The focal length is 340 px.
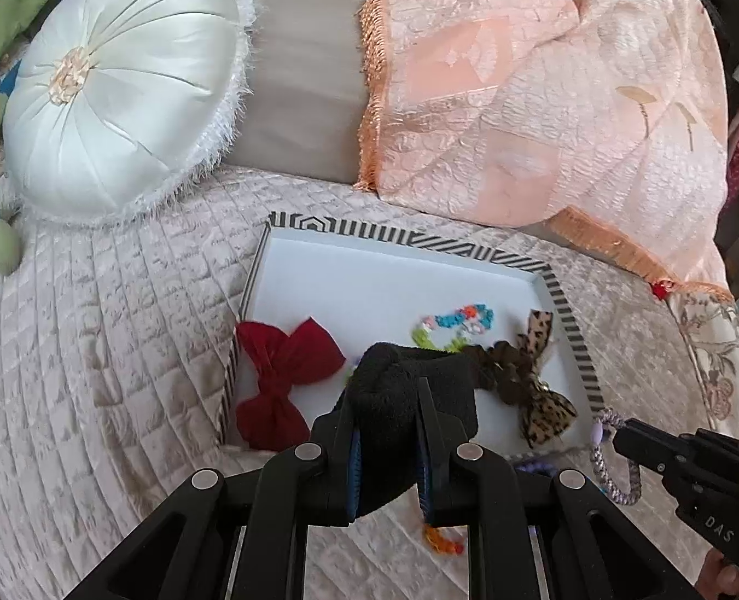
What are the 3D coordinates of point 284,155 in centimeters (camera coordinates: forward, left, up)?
(45.0, 12.5, 21.1)

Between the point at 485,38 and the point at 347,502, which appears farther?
the point at 485,38

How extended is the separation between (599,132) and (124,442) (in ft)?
2.04

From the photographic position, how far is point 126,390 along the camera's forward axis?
210mm

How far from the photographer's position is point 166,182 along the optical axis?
30.2 cm

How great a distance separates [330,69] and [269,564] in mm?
470

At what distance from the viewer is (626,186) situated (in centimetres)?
38.2

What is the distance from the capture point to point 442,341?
0.31 meters

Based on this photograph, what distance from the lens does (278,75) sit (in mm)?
361

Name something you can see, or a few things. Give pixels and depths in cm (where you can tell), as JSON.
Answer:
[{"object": "striped white tray", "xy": [417, 241], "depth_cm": 35.2}, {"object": "round white satin cushion", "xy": [116, 82]}, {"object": "black fabric band", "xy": [417, 389]}, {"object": "peach quilted throw", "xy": [554, 93], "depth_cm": 34.0}, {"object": "red bow", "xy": [286, 372], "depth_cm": 23.3}]

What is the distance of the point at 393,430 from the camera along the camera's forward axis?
0.10 m

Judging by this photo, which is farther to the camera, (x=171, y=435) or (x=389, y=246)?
(x=389, y=246)

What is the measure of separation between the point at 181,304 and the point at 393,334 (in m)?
0.20

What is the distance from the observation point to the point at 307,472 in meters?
0.07

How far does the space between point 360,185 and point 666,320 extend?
2.059ft

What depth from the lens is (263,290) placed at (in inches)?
11.74

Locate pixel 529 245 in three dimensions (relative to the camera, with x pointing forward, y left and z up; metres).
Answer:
(0.469, -0.243, 0.085)

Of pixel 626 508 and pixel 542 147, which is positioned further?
pixel 542 147
